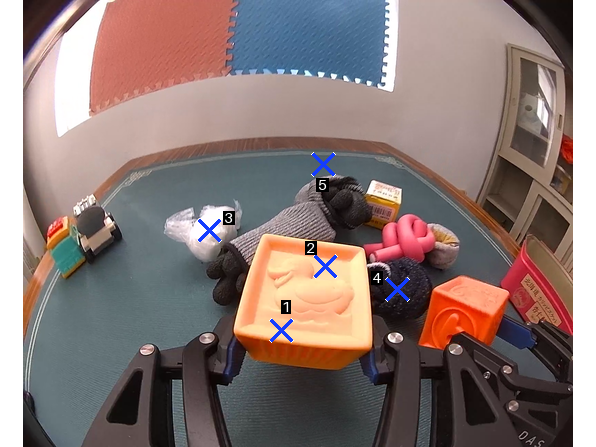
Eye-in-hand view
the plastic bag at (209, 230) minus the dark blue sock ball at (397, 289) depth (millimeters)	38
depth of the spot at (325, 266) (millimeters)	101
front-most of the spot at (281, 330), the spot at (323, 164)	spot at (281, 330)
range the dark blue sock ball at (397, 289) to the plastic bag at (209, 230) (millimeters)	171
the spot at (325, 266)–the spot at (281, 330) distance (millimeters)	38
